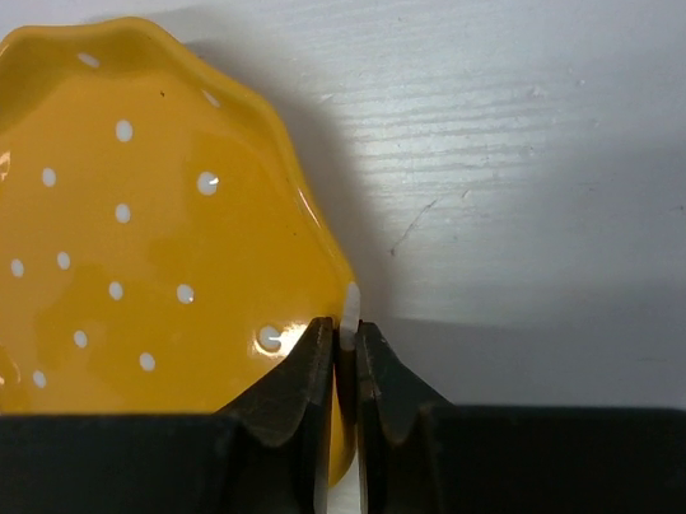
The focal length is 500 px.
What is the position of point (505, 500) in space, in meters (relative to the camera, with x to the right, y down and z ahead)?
(0.010, 0.015, 0.030)

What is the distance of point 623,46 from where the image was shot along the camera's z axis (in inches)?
4.87

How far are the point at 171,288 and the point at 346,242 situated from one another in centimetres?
6.3

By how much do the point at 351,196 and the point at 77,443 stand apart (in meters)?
0.13

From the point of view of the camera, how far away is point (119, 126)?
16.8 centimetres

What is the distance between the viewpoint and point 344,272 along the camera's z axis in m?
0.14

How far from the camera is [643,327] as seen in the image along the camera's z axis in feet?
0.43

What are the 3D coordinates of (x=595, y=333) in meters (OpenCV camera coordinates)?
(0.068, 0.021, 0.134)

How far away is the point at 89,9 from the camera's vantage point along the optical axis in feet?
0.58

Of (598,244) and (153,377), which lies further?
(153,377)

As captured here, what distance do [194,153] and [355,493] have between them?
0.12m

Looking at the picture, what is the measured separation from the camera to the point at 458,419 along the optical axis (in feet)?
0.12

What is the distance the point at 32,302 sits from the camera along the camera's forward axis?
196 millimetres

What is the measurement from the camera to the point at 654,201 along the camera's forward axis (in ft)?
0.41

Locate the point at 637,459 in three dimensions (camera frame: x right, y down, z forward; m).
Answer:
(0.019, 0.013, 0.031)

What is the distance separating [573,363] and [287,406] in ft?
0.30

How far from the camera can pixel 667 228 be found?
125 millimetres

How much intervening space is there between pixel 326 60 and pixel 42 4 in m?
0.12

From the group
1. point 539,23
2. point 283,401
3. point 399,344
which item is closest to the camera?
point 283,401

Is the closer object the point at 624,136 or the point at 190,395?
the point at 624,136

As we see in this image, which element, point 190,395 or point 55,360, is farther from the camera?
point 55,360

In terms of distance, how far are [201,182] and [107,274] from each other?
53mm

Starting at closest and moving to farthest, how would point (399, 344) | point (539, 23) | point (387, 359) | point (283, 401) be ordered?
point (283, 401) < point (387, 359) < point (539, 23) < point (399, 344)
